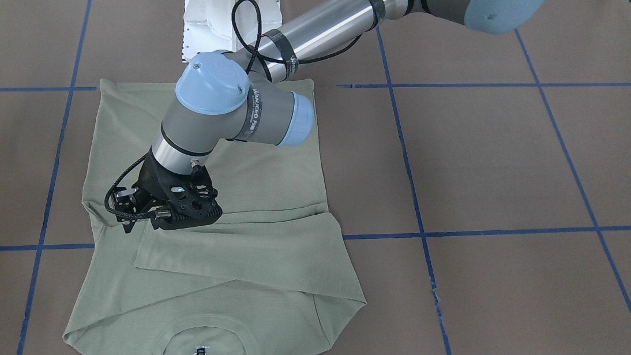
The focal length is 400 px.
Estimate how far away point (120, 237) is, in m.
0.813
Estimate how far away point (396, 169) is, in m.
0.921
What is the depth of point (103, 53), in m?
1.023
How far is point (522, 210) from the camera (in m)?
0.892
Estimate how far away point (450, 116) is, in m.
0.995
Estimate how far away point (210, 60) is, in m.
0.452
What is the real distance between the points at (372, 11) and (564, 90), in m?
0.738
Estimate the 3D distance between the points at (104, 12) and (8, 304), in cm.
76.7
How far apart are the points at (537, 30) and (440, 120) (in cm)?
46.5
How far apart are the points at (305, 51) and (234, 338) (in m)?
0.527
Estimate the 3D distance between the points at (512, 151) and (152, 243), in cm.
86.6
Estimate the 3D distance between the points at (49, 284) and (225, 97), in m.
0.581
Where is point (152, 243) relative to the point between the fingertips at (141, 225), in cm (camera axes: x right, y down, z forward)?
-2.0, 4.9, 14.3
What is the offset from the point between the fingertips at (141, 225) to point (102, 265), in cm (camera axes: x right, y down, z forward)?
-11.2, 9.0, 11.8
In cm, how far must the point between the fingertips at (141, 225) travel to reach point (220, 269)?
19.7
